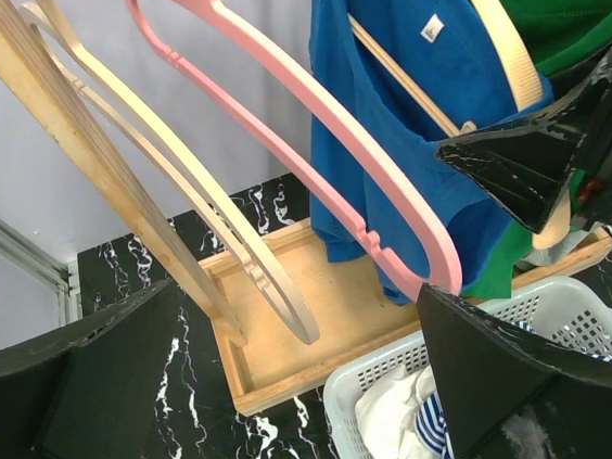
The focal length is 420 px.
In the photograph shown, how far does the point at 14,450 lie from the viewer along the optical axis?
0.212 ft

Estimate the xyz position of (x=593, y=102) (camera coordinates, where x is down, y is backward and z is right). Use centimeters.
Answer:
(-5.3, -17.6, 11.9)

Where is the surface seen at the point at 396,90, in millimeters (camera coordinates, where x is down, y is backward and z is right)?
(-113, -345, 73)

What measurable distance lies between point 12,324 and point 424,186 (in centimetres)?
62.2

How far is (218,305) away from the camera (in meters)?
0.517

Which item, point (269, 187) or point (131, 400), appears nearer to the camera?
point (131, 400)

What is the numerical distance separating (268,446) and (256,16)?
560mm

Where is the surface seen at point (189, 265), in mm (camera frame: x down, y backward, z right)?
(38, -442, -122)

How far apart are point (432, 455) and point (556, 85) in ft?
1.282

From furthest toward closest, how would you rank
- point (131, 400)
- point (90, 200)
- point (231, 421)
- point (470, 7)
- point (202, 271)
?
point (90, 200), point (231, 421), point (202, 271), point (470, 7), point (131, 400)

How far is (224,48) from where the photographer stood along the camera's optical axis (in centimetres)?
56.2

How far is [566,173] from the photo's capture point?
210mm

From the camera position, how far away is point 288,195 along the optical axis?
0.774 meters

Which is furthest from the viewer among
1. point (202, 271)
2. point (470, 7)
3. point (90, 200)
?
point (90, 200)

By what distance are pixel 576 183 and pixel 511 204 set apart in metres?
0.034

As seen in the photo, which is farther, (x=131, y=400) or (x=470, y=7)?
(x=470, y=7)

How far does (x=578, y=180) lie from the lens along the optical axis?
0.223m

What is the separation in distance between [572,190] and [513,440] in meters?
0.188

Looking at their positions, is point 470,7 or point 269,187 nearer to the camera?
point 470,7

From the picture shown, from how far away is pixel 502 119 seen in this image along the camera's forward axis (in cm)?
25.8

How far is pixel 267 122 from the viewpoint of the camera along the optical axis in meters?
0.692

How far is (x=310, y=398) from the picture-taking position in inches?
22.69

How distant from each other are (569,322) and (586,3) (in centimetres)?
39.5
